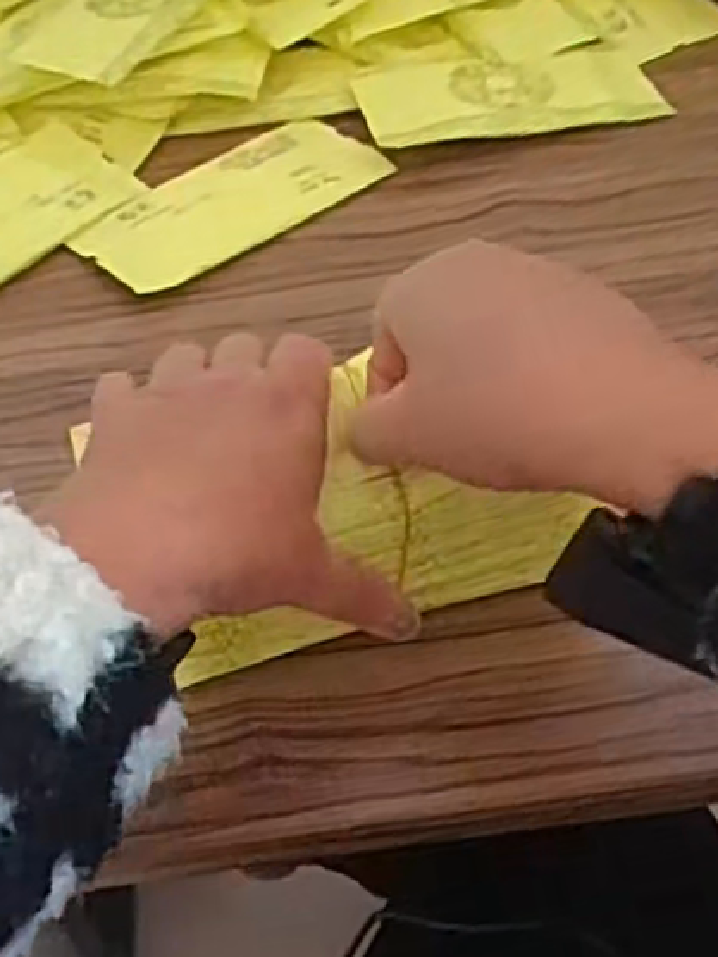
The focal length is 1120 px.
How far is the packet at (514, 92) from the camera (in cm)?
66.0
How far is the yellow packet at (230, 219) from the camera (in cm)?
63.1
